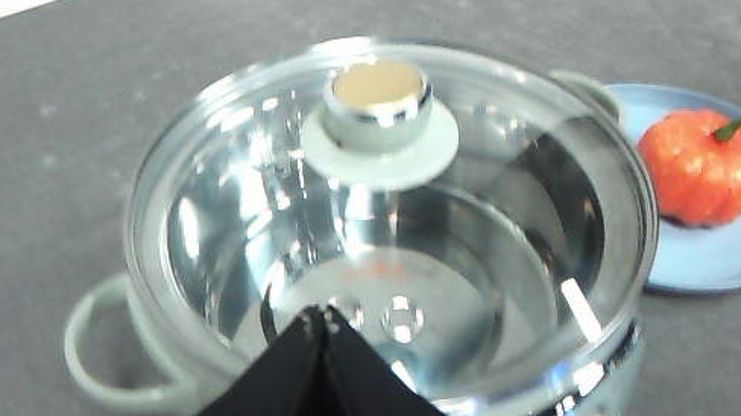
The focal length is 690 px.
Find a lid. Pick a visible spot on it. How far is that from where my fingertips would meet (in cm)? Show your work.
Where the fingertips would meet: pixel (319, 328), depth ≈ 13.3 cm
Lid: pixel (485, 271), depth ≈ 39.9 cm
Ahead = object depth − fingertip depth = 39.9 − 13.3 = 26.6 cm
Right of the fingertips ≈ 9.6 cm
Down from the fingertips ≈ 2.0 cm
Total distance = √(ahead² + right² + down²) = √(26.6² + 9.6² + 2.0²) = 28.3 cm
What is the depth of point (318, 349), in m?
0.110
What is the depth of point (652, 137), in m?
0.446
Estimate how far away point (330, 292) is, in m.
0.412
